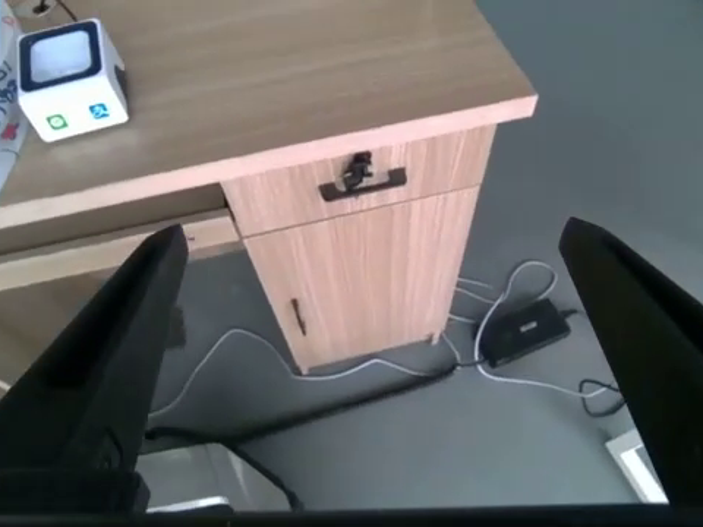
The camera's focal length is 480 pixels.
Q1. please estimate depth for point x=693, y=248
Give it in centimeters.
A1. About 128.6 cm.

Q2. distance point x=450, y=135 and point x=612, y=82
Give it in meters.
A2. Looks like 1.451 m.

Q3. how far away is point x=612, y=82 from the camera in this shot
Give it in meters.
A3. The camera is 1.653 m from point x=612, y=82.

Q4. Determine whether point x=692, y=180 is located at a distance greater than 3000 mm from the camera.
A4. nope

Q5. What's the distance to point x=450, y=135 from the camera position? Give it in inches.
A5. Roughly 21.0 in from the viewpoint.

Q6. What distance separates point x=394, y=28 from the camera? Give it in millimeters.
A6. Depth: 583 mm.

